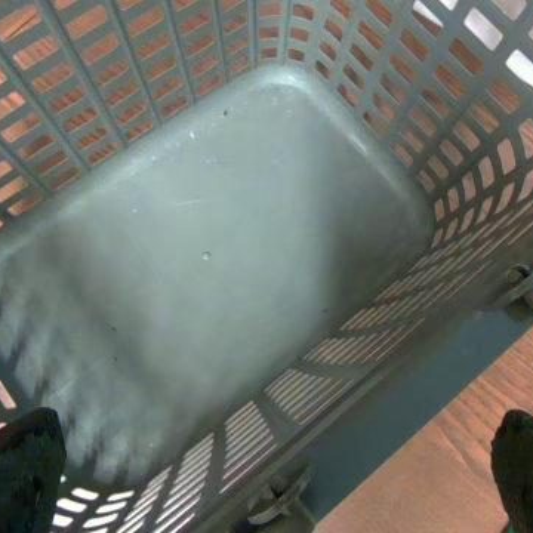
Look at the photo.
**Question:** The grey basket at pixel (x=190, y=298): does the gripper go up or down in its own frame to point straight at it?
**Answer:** In the gripper frame, pointing straight at the grey basket at pixel (x=190, y=298) requires the gripper to move down.

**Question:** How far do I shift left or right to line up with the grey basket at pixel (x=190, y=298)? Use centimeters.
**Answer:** 6.8 centimeters to the left to line up with the grey basket at pixel (x=190, y=298).

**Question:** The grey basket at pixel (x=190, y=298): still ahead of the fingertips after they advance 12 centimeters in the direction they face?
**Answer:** yes

